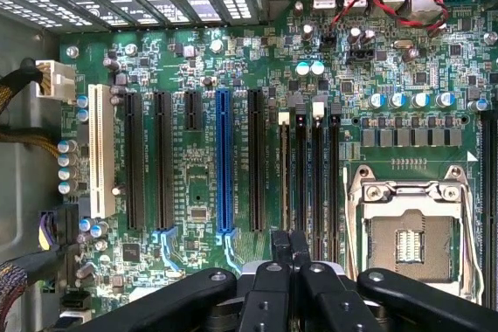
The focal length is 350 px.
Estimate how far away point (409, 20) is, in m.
0.202
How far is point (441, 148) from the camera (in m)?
0.212
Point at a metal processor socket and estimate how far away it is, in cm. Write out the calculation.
Pixel: (410, 231)
Endpoints: (349, 233), (473, 233)
Apparent size = 473 - 349 = 124 px
Actual size ≈ 7.5 cm
Distance from the camera = focal length × actual size / apparent size = 350 × 7.5 / 124 = 21.2 cm
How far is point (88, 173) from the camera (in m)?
0.233
